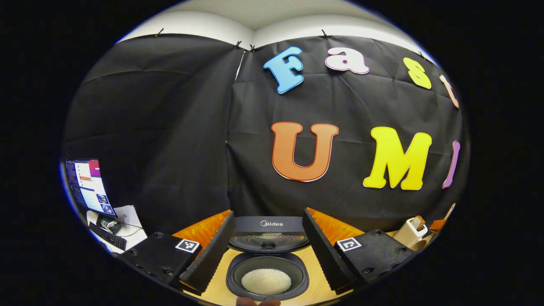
Input: Calculate the distance from the spot at pixel (349, 240) to the spot at pixel (287, 124). Give it in cm. A rough figure will do. Digits only.
Output: 62
Input: Calculate the distance from the spot at pixel (173, 186) to the spot at pixel (355, 203). Give it in cm. A rough figure will do. Digits only.
Output: 91
Input: Calculate the distance from the spot at pixel (186, 148) to the spot at pixel (214, 227). Give it in cm. A rough figure will do. Digits only.
Output: 66
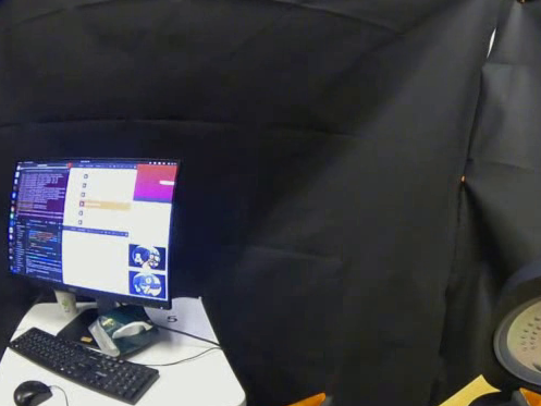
Input: Calculate the distance from the spot at pixel (363, 72) to the small white side table seen at (169, 394). Give it in cm. A rough figure will do. Digits only.
Output: 89
Input: Calculate the distance from the spot at pixel (405, 97) to the spot at pixel (491, 194). Give it in cm. A rough figure will do. Digits only.
Output: 38
Input: Calculate the distance from the spot at pixel (284, 186) to the spot at pixel (341, 341). Give it in cm. A rough figure will do. Digits only.
Output: 48
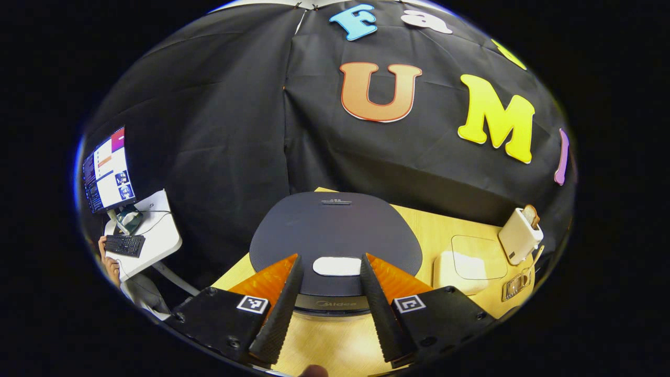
Input: Calculate the distance from the spot at pixel (355, 106) to the rice cooker seen at (335, 225). Give it in cm. A rough figure will do. Digits only.
Output: 53
Input: Calculate the distance from the spot at pixel (293, 262) to the spot at pixel (243, 240). Give it in cm. A rough figure will do. Digits only.
Output: 91
Input: Calculate the distance from the spot at pixel (278, 152) to the spot at pixel (350, 93). Give it in cm. A rough figure will do. Digits only.
Output: 45
